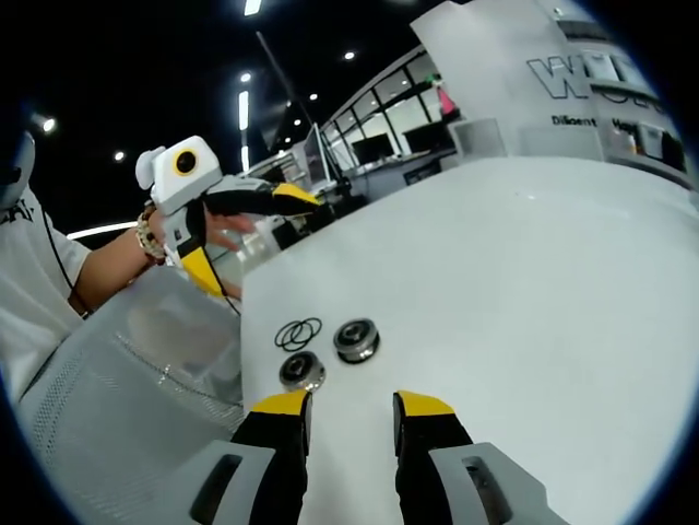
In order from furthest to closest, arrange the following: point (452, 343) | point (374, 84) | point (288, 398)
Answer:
1. point (374, 84)
2. point (452, 343)
3. point (288, 398)

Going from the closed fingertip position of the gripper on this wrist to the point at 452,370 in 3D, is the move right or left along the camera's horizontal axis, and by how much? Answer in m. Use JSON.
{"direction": "right", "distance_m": 0.071}

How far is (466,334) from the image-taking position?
0.571ft

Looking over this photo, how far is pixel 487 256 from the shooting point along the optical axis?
251 millimetres

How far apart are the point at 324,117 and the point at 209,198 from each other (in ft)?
17.755

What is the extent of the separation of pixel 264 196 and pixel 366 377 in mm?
187

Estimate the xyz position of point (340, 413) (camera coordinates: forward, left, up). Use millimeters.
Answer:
(157, 9, -104)

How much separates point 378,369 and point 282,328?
0.535 feet

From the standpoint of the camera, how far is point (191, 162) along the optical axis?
0.538ft

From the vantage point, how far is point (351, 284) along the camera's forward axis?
327mm

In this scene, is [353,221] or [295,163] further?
[295,163]

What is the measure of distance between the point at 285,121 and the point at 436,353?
81.3cm

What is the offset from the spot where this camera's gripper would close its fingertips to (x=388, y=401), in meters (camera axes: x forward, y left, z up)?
(0.026, -0.023, -0.029)

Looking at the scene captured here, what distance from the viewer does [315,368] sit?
186 mm

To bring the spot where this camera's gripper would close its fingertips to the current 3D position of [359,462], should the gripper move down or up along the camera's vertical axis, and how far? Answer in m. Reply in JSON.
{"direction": "down", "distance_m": 0.058}

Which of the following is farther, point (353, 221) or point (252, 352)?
point (353, 221)

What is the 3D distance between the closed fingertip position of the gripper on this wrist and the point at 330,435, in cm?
6.0

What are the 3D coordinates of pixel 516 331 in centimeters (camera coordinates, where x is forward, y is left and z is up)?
(14.9, -13.3, -4.3)

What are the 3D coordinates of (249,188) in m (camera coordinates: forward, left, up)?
(0.199, 0.101, 0.089)

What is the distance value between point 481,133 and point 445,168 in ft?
2.466

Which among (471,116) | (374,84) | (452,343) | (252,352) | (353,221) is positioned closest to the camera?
(452,343)

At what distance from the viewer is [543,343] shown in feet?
0.413

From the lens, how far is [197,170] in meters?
0.173

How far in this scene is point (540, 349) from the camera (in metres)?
0.125

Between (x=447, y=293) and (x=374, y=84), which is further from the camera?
(x=374, y=84)

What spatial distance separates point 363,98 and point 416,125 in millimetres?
1323

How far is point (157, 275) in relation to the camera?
0.929ft
